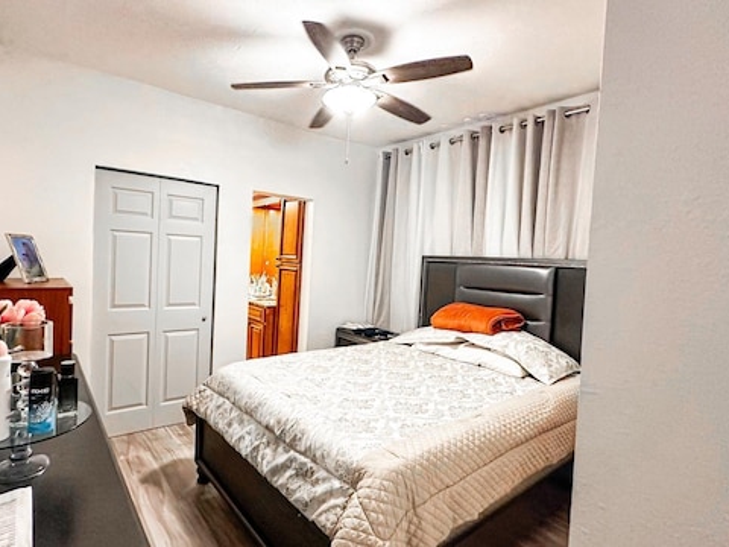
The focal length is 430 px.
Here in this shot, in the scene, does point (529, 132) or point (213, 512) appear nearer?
point (213, 512)

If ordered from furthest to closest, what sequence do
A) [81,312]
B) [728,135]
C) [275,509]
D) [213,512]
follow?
1. [81,312]
2. [213,512]
3. [275,509]
4. [728,135]

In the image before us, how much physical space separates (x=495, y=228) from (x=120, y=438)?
10.8 feet

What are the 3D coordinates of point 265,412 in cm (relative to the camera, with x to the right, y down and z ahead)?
(-46, 63, 190)

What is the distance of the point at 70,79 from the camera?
263 centimetres

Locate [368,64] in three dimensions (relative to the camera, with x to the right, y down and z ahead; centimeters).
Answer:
(1, -122, 249)

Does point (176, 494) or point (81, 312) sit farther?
point (81, 312)

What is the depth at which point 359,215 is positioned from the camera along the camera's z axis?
14.6ft

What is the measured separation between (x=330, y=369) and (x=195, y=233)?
166cm

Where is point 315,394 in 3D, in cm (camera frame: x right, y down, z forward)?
(-25, 59, 206)

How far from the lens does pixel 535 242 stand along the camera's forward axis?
3.34 metres

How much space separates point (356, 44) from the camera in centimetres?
234

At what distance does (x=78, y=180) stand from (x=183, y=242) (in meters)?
0.83

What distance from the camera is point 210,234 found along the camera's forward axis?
3.38 meters

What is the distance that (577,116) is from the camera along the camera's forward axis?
314cm

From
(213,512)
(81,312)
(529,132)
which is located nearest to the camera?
(213,512)

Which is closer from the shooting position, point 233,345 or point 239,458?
point 239,458

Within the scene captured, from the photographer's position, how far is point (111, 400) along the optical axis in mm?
2962

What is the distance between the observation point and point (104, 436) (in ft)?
3.84

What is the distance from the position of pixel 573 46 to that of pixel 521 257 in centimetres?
148

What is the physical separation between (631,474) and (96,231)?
126 inches

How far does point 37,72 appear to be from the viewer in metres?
2.51

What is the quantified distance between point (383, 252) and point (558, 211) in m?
1.72
